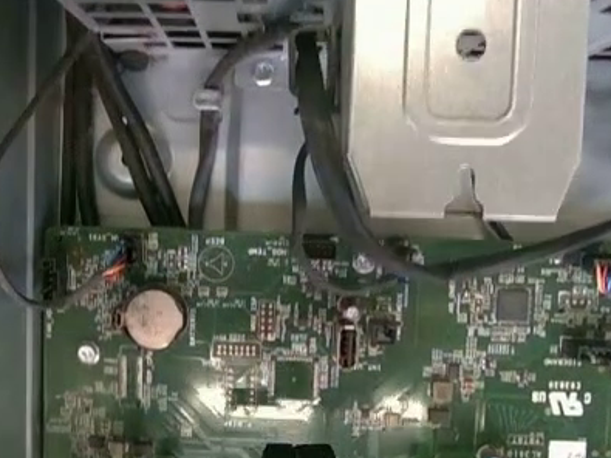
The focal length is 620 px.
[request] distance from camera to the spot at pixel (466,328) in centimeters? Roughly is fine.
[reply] 22 cm
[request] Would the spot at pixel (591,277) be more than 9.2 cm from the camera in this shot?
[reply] yes
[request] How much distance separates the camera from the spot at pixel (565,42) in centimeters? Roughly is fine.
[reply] 13 cm
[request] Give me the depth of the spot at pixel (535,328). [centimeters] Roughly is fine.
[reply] 22 cm
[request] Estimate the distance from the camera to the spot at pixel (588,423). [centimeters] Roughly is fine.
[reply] 22 cm
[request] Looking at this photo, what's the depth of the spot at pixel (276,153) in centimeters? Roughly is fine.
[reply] 23 cm
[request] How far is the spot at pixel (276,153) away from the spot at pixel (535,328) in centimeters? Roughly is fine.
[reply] 11 cm
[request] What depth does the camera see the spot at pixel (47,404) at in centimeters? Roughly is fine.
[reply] 21 cm
